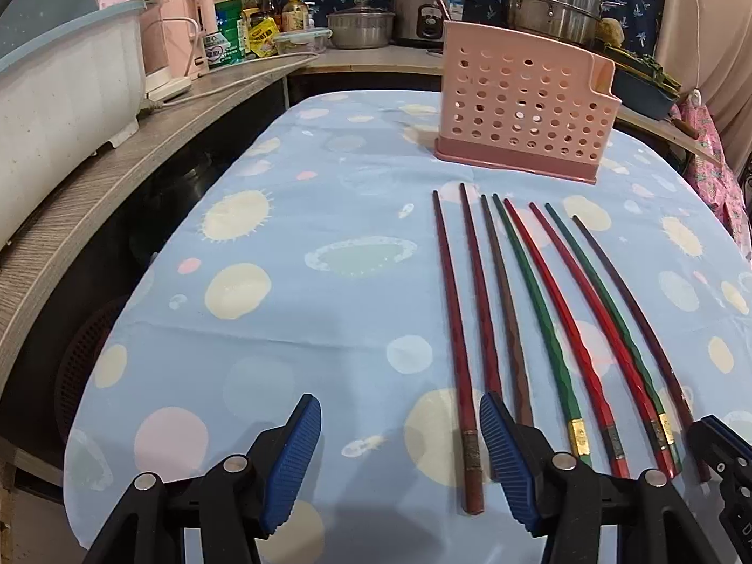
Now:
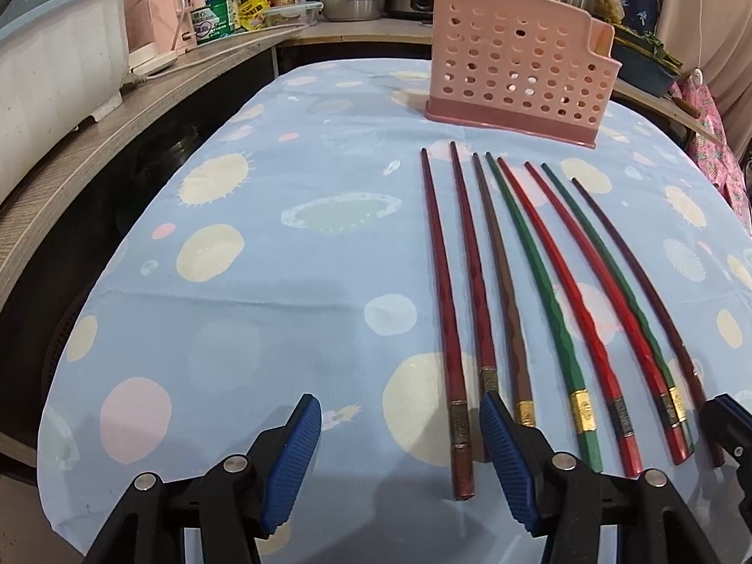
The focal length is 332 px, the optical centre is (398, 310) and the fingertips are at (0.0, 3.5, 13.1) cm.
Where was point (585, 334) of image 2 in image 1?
[582, 368]
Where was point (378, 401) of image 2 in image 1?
[400, 433]
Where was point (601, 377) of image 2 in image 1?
[596, 407]
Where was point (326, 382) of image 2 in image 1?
[352, 414]
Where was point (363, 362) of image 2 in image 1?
[385, 397]
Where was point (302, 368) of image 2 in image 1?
[329, 402]
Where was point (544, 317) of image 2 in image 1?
[546, 354]
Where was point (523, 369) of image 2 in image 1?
[526, 402]
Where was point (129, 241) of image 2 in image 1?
[154, 273]
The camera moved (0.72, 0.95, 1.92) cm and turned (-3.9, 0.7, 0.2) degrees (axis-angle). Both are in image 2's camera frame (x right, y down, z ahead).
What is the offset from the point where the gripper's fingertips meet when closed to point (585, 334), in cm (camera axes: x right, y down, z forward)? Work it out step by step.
Same point in image 1: (582, 368)
Lens distortion: too large to triangulate
Depth by eye ≈ 15.2 cm
Right of the camera ≈ 9.6 cm
Down from the camera ≈ 1.2 cm
Offset = (right, down, depth) − fingertips = (9.6, 1.2, 15.2) − (0.0, 3.5, 13.1) = (9.6, -2.3, 2.1) cm
If I closed now, would that point be between the fingertips? no
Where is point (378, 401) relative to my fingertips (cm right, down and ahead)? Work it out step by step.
Same point in image 1: (400, 433)
Lens distortion: too large to triangulate
Depth by eye ≈ 13.2 cm
Right of the camera = (x − centre x) × depth / focal length = (378 − 398) × 13.2 / 332 = -0.8 cm
Down from the camera = (y − centre y) × depth / focal length = (401 − 310) × 13.2 / 332 = 3.6 cm
Offset = (right, down, depth) − fingertips = (-0.8, 3.6, 13.2) − (0.0, 3.5, 13.1) = (-0.8, 0.1, 0.1) cm
If I closed now, would that point be between the fingertips? yes
